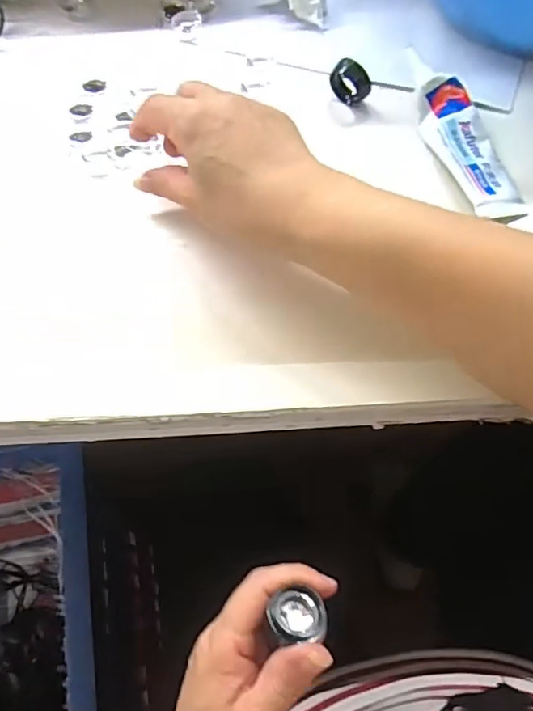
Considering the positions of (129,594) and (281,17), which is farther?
(129,594)

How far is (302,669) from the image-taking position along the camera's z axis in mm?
250

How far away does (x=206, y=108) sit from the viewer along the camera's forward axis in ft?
0.95

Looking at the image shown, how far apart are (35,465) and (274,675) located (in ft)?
1.32

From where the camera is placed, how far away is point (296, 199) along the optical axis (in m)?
0.27

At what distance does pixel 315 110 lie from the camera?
1.291ft

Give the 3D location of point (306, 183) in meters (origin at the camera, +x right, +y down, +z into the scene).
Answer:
(0.020, -0.083, 0.274)

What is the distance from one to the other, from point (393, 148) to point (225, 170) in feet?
0.48

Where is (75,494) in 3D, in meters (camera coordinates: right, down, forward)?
(-0.181, 0.132, 0.529)

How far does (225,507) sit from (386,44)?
0.62 metres

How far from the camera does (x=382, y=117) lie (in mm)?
387

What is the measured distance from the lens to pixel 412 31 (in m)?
0.42

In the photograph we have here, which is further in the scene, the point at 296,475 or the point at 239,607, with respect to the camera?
the point at 296,475

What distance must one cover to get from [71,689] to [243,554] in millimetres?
379

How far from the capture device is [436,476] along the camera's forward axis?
0.78m

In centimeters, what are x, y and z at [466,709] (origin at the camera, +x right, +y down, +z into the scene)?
(11.4, 20.2, 31.6)

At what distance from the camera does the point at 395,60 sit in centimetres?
39.6

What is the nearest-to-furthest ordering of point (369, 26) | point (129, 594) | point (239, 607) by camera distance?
point (239, 607)
point (369, 26)
point (129, 594)

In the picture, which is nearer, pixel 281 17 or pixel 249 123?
pixel 249 123

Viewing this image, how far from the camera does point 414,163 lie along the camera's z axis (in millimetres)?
368

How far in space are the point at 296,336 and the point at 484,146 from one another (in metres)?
0.18

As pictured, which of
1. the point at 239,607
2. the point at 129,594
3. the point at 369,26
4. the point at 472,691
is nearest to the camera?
the point at 239,607

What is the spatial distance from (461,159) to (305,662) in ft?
0.98
